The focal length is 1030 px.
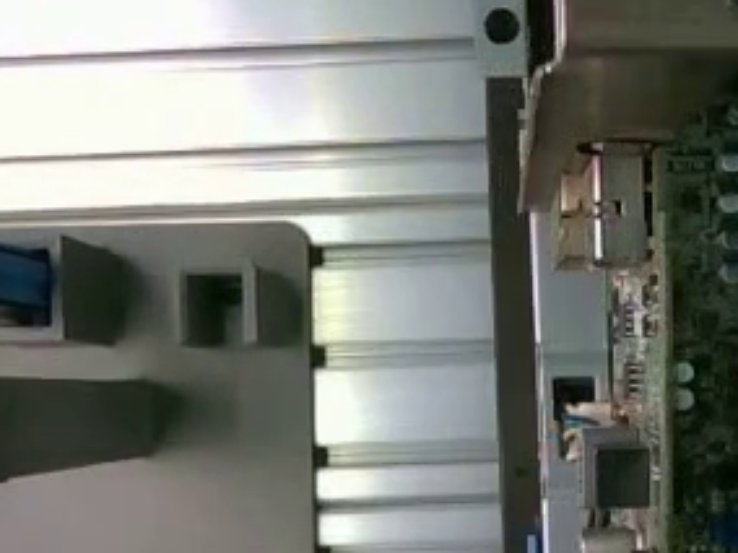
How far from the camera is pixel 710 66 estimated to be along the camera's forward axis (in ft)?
0.37

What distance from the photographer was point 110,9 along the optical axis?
44.0cm

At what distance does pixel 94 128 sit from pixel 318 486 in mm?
167

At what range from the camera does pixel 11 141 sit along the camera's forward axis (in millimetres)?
443

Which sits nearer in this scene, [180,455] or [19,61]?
[180,455]

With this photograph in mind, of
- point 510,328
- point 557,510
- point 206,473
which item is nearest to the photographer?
point 557,510

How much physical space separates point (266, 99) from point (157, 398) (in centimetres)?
12.5

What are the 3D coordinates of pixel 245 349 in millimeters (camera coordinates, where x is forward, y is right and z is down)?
(414, -47, 29)

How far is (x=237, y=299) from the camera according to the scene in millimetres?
400

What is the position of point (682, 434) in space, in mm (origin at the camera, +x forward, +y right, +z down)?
(368, 116, 59)

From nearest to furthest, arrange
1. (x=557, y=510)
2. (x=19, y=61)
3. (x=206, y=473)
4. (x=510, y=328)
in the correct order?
(x=557, y=510)
(x=510, y=328)
(x=206, y=473)
(x=19, y=61)

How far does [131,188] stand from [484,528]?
0.638 ft

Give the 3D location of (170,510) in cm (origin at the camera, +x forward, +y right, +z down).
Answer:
(41.3, -7.8, 9.3)

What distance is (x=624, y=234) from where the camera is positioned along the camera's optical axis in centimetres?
13.8

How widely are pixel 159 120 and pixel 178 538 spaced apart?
0.17 metres

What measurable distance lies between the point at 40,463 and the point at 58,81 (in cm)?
18.4

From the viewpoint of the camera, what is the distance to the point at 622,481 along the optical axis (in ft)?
0.47

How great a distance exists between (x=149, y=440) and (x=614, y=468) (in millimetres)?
296

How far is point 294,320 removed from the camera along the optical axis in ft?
1.35

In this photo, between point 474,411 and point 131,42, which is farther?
point 131,42

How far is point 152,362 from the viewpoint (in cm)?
42.0

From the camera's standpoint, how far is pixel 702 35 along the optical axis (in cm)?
11.0
